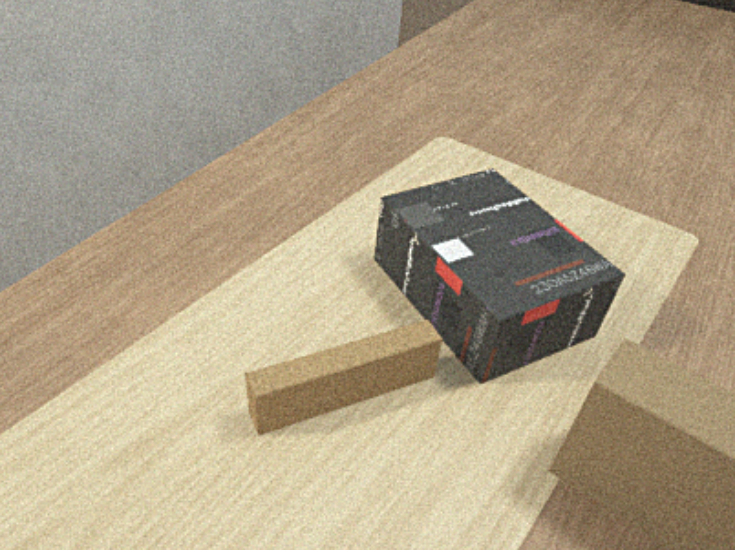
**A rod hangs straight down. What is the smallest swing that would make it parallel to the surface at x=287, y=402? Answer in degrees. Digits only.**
0

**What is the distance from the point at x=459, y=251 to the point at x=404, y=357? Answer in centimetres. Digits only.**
8

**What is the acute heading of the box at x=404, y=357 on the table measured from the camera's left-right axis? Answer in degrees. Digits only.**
26

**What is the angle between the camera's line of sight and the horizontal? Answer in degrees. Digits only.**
40

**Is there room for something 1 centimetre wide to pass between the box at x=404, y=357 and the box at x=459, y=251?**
yep

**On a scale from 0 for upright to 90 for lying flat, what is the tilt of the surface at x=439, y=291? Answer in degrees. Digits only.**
0

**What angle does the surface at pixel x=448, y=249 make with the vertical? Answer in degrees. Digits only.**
89

